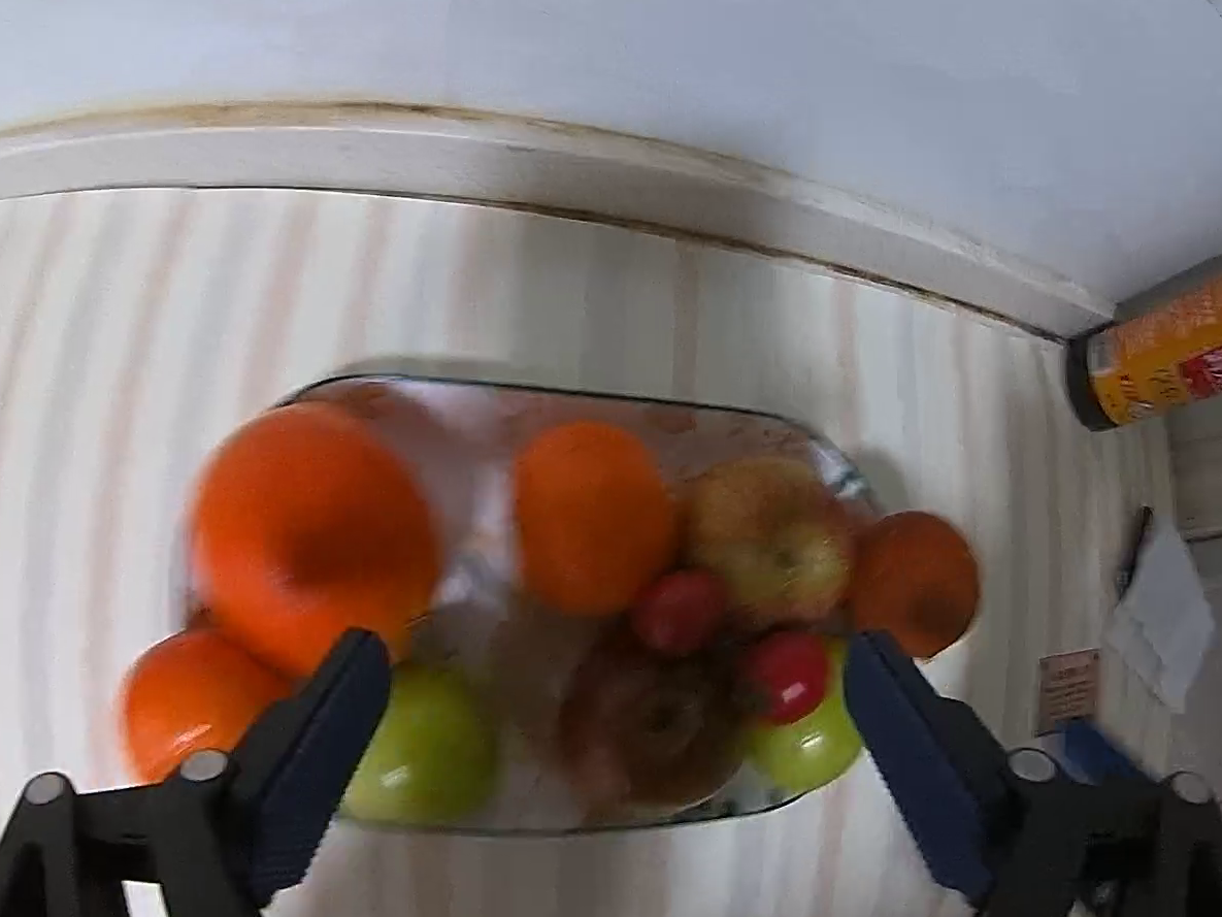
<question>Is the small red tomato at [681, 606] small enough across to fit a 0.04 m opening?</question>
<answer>Yes</answer>
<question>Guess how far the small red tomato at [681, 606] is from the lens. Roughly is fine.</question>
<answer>From where the picture was taken, the small red tomato at [681, 606] is about 7 in away.</answer>
